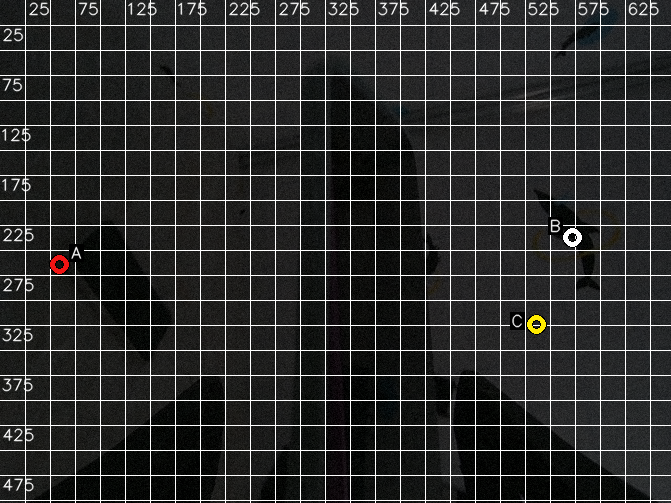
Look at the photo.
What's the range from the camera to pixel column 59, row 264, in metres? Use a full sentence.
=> Pixel column 59, row 264 appears at a camera distance of 0.355 m.
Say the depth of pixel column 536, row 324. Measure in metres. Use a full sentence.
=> In camera coordinates, pixel column 536, row 324 has a depth of 0.653 m.
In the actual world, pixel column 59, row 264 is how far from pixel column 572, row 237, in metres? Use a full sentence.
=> Pixel column 572, row 237 lies at a distance from pixel column 59, row 264 of about 0.706 m.
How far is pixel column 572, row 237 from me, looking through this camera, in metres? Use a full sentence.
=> Judging by eye, pixel column 572, row 237 is 0.670 m from the camera.
